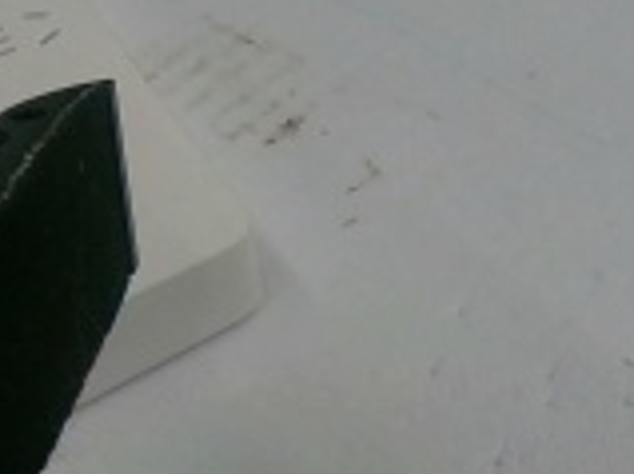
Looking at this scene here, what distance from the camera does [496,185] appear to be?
0.254 m

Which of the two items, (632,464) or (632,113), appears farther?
(632,113)

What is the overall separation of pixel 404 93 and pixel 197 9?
0.090 metres

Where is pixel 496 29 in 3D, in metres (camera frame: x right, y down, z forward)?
(0.064, -0.074, 0.302)

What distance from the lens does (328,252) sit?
0.242m

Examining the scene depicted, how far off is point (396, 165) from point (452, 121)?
2.6cm

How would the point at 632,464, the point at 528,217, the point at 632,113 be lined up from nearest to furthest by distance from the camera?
the point at 632,464, the point at 528,217, the point at 632,113

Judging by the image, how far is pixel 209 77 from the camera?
29.4cm

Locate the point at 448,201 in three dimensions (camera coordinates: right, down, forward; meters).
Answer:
(0.039, -0.011, 0.251)

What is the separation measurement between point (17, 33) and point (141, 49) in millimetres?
50

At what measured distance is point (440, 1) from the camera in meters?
0.316

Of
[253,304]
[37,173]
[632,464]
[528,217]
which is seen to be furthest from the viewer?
[528,217]

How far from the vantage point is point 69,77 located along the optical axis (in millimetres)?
251

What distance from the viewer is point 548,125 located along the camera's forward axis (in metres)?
0.269

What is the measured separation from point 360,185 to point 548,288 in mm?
63

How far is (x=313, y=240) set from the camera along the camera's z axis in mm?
245

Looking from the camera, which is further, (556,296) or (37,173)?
(556,296)

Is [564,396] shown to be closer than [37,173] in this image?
No

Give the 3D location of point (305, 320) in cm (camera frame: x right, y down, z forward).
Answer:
(-0.3, 2.1, 22.7)

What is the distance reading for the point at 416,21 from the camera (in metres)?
0.308

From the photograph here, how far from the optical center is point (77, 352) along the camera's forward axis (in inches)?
3.91

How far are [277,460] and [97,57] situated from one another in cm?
12.8

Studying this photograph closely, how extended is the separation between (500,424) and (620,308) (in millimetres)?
47
